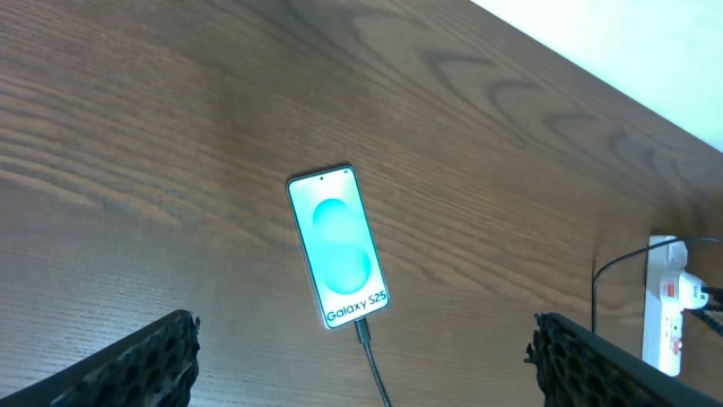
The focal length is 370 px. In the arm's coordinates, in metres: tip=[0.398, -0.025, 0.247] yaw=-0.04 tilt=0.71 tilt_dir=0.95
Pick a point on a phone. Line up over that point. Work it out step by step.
Phone: pixel (324, 197)
Going straight down, the gripper lands at: (239, 272)
Error right in the image ≈ 0.074 m
Error up in the image ≈ 0.071 m
Image right, in the arm's axes = (cos(yaw), sin(yaw)) = (cos(-0.04), sin(-0.04)) = (0.999, -0.040)
Image up, in the arm's axes = (-sin(yaw), cos(yaw)) = (0.040, 0.999)
Move = error right · image right + error up · image up = 0.074 · (0.999, -0.040) + 0.071 · (0.040, 0.999) = (0.077, 0.068) m
Target = tip + move = (0.398, -0.025) + (0.077, 0.068) = (0.475, 0.043) m
Length of the move = √(0.077² + 0.068²) = 0.103 m
Lined up already (within 0.02 m)? 0.103 ≥ 0.02, so no
